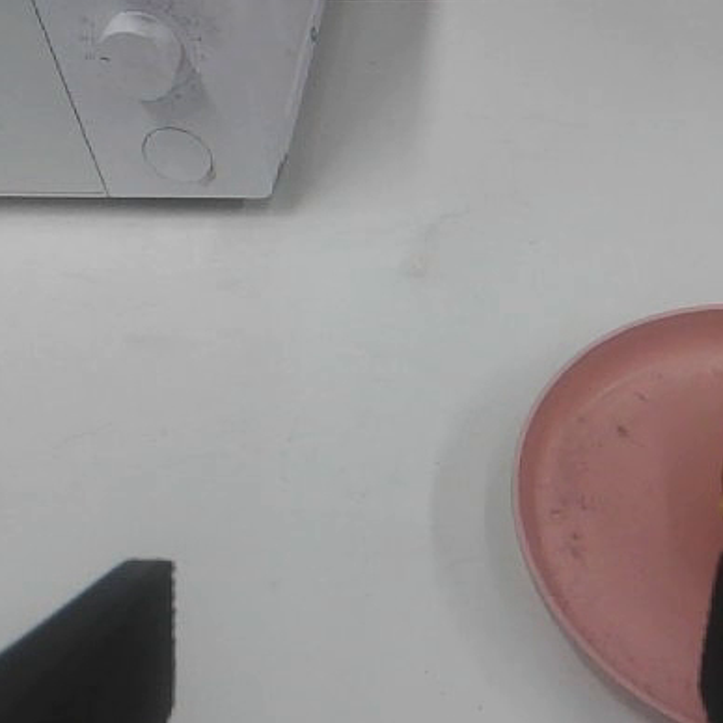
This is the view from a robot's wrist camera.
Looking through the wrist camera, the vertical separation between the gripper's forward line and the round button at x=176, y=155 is 8mm up.
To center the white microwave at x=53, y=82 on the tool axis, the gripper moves 184mm left and 45mm up.
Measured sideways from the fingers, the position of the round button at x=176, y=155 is 132mm left.
